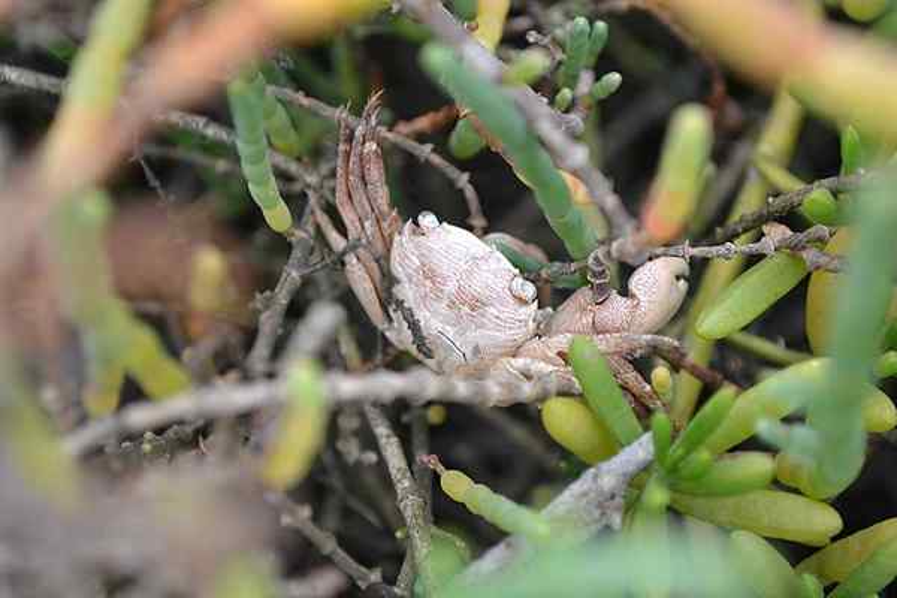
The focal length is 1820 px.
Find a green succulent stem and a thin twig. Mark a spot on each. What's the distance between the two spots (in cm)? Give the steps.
Green succulent stem: pixel (513, 144), depth ≈ 20.7 cm
Thin twig: pixel (338, 393), depth ≈ 19.8 cm
Offset across the image ≈ 3.4 cm
Depth offset = 20.7 − 19.8 = 0.9 cm
Distance = √(offset across the image² + depth offset²) = √(3.4² + 0.9²) = 3.5 cm
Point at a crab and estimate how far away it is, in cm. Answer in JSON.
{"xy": [477, 287], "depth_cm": 24.6}
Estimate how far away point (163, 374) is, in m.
0.207
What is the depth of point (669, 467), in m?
0.231
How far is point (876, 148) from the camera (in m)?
0.251
